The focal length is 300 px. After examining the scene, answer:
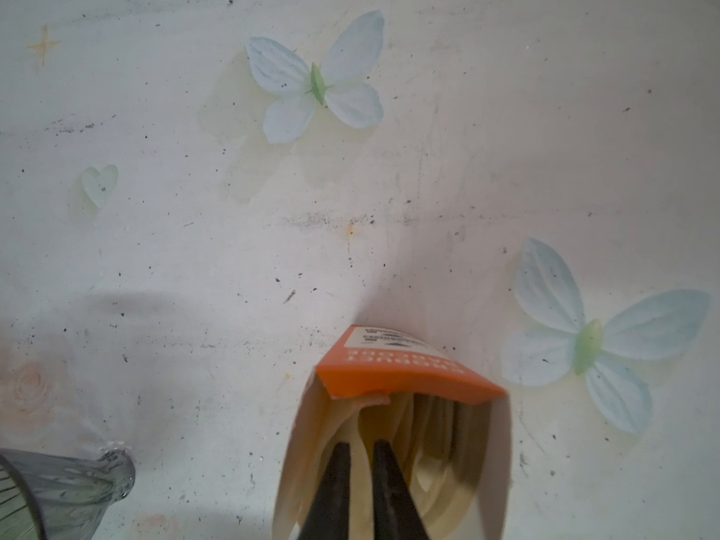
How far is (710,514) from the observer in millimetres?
158

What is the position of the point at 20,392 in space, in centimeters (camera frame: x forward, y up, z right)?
(23.4, -9.0, -26.8)

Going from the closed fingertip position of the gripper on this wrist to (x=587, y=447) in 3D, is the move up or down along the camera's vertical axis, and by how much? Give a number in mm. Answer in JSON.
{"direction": "down", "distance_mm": 42}

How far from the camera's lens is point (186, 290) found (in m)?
0.223

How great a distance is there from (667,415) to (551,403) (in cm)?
6.1

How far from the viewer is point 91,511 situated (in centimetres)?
16.3

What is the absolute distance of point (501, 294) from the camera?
18.9 centimetres

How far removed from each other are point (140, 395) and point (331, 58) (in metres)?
0.270

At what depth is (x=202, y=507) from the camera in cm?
20.1

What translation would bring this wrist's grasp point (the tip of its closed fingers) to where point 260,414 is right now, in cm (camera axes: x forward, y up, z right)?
(11.1, -3.8, -6.7)

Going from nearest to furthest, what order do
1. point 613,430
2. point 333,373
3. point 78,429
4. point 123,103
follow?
1. point 333,373
2. point 613,430
3. point 78,429
4. point 123,103

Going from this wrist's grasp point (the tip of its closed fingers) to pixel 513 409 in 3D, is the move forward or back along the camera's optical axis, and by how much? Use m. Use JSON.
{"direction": "forward", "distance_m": 0.088}

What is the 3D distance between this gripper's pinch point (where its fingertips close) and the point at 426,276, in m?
0.125

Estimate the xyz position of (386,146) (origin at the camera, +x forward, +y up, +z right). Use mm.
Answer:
(213, 79, 19)

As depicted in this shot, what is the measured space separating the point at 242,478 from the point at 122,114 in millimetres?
278

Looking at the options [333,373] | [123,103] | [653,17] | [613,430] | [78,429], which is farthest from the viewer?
[123,103]

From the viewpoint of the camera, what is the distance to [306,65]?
23.0 cm

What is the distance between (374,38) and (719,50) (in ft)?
0.692

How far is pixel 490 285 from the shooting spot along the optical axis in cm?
19.1

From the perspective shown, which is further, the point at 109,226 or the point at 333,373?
the point at 109,226

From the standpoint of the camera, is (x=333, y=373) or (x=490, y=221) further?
(x=490, y=221)

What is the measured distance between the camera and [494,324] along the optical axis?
7.38 inches

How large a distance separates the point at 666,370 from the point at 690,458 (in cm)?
4.6

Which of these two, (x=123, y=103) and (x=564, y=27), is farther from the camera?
(x=123, y=103)

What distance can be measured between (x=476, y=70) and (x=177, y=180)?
0.228 meters

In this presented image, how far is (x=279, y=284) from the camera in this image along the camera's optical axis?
0.212m

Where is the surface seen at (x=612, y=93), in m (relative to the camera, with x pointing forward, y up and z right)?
(0.195, 0.103, 0.158)
